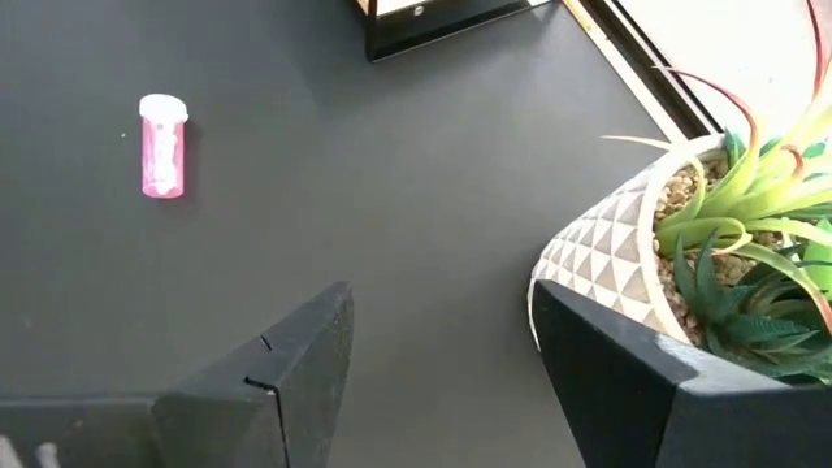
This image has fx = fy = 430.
To reach the pink bottle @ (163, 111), the hand has to go left.
To reach the plant pot @ (596, 260), the hand has to go right.
Judging by the wrist camera, the tool tip reaches alignment with the pink bottle by moving up.
